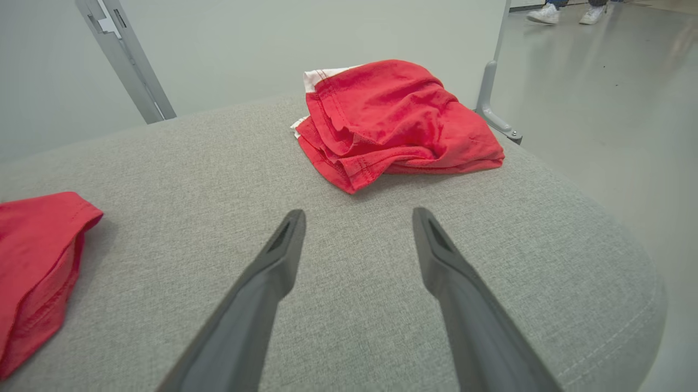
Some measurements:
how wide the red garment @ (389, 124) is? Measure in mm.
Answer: It measures about 183 millimeters.
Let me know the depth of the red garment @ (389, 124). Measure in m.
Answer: 0.236 meters or so.
